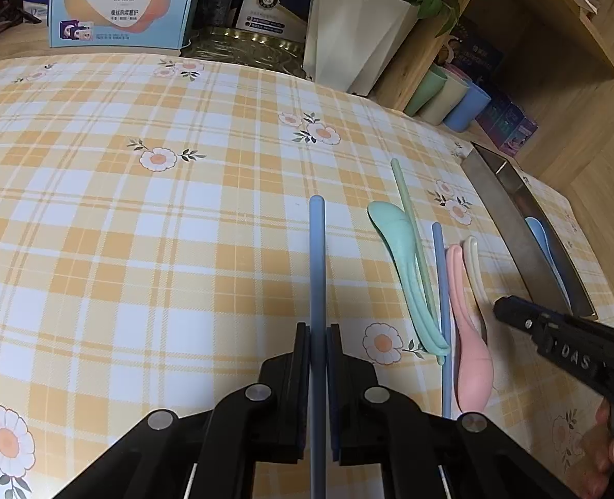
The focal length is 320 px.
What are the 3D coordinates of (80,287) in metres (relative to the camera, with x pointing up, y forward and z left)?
(-0.022, 0.149, 0.132)

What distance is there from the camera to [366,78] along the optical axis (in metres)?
0.442

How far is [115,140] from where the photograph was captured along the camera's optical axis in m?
0.222

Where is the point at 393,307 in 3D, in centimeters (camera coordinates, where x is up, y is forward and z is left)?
(-4.1, 21.9, -6.2)

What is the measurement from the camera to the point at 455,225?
1.020ft

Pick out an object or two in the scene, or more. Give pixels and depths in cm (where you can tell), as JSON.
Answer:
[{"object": "yellow checked tablecloth", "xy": [112, 243], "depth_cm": 17.3}, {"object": "long blue plastic chopstick", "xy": [317, 269]}]

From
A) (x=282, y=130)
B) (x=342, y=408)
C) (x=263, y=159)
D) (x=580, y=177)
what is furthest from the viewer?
(x=580, y=177)

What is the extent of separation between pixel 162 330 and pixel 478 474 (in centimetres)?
15.8

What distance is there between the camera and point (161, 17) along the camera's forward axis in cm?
36.2

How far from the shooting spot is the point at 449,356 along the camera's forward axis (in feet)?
0.680

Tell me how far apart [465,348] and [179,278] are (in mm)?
204

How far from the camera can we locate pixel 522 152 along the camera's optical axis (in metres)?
0.620

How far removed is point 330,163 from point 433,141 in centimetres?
22.4

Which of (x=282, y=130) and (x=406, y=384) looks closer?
(x=406, y=384)

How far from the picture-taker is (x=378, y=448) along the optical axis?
0.062 metres

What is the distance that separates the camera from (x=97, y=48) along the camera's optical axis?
1.183 feet

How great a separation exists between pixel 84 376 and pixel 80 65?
377 millimetres

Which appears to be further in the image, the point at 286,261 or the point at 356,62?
the point at 356,62
